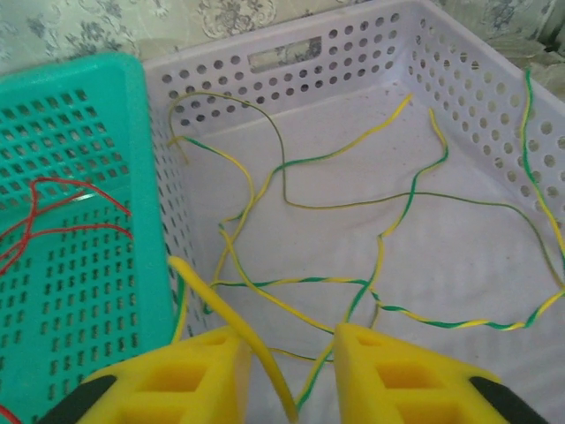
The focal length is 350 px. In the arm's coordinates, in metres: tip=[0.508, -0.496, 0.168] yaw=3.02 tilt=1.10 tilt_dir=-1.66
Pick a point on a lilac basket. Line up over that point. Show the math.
Lilac basket: pixel (371, 45)
Spot straight below the gripper: (308, 413)
Gap right in the picture: about 0.071 m
Gap up in the picture: about 0.289 m
Picture right, in the arm's axes = (cos(yaw), sin(yaw)) = (cos(3.02), sin(3.02)) = (-0.993, 0.121)
Picture up, in the arm's axes = (-sin(yaw), cos(yaw)) = (-0.121, -0.993)
Move = gap right * picture right + gap up * picture up = 0.071 * (-0.993, 0.121) + 0.289 * (-0.121, -0.993) = (-0.105, -0.278) m
New position = tip + move = (0.508, -0.496) + (-0.105, -0.278) = (0.403, -0.774) m
Length of the move = sqrt((-0.105)^2 + (-0.278)^2) = 0.297 m
Lined up to begin with (within 0.02 m)? 0.297 >= 0.02, so no
